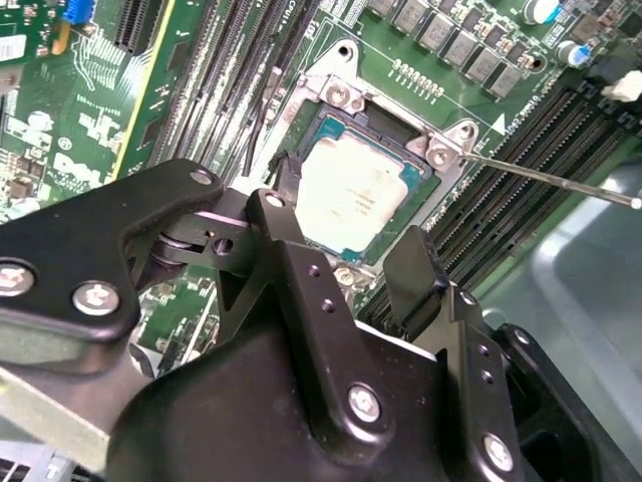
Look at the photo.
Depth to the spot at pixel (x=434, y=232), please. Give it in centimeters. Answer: Approximately 18.1 cm.
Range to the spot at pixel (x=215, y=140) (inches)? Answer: It's roughly 6.2 in from the lens.
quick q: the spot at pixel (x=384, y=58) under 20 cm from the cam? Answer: Yep.
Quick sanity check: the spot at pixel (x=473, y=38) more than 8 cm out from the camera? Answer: Yep.
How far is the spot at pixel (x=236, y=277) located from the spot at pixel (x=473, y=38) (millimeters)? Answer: Best guess: 113 mm.
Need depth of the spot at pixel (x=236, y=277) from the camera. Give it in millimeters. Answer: Roughly 115 mm from the viewpoint.
